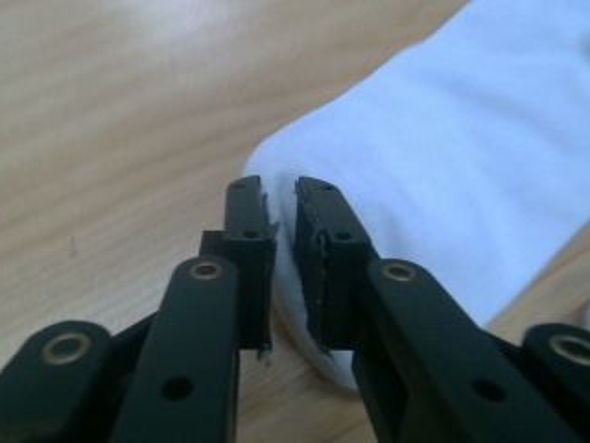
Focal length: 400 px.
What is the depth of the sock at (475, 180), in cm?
14.0
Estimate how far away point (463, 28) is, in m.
0.15
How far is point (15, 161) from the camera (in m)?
0.14
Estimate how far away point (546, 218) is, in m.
0.12
